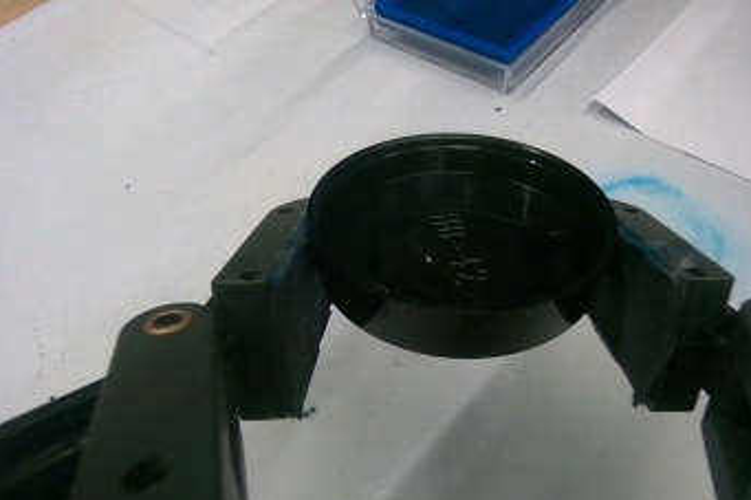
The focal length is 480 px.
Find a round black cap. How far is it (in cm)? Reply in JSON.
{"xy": [463, 241], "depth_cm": 11.4}
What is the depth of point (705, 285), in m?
0.075
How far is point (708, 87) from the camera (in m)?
0.195
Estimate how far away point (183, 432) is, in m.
0.055
